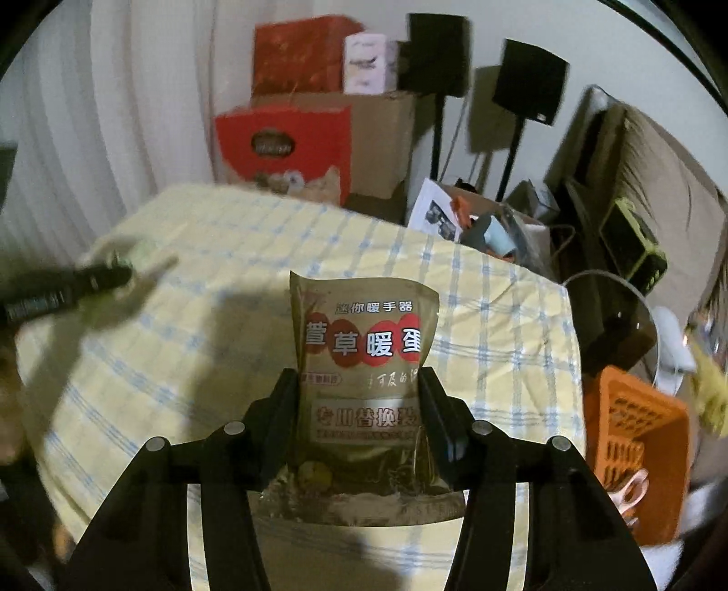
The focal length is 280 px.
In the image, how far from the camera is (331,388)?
113mm

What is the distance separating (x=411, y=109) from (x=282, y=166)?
36.1 cm

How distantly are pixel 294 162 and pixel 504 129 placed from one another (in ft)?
2.291

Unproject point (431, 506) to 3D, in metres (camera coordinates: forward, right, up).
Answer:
(0.081, 0.028, -0.077)

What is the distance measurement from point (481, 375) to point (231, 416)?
0.529 ft

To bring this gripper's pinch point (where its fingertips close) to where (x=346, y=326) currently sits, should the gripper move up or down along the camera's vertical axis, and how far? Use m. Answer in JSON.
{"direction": "up", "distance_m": 0.025}

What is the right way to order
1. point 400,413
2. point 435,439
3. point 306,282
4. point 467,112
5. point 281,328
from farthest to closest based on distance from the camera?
point 467,112 → point 281,328 → point 306,282 → point 400,413 → point 435,439

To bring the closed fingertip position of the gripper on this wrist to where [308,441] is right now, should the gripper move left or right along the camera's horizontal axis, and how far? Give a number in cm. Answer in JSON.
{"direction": "left", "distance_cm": 2.0}

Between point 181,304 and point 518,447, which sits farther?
point 181,304

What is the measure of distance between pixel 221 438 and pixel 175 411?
0.112 meters

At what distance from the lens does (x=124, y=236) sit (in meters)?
0.275

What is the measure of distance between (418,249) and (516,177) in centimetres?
84.3

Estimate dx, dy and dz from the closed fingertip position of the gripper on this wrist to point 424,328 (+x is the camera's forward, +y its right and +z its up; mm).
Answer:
(0, 31, 23)

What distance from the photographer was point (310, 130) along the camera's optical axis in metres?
0.489

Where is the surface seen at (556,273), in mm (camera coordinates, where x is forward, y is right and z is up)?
(476, 419, 58)

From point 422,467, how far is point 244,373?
12.5cm

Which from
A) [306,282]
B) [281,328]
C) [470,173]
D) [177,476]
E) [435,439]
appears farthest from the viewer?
[470,173]

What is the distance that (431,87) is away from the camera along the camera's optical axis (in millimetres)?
504

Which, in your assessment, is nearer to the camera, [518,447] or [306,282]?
[518,447]

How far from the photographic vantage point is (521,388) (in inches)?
6.32

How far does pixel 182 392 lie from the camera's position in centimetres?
15.3

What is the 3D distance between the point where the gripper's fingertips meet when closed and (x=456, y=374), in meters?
0.077

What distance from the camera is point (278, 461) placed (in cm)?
7.7

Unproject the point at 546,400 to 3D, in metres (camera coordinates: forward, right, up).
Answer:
(0.151, 0.130, -0.068)

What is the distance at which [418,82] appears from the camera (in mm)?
507

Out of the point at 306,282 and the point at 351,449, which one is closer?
the point at 351,449

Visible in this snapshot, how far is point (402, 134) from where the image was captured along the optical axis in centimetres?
58.8
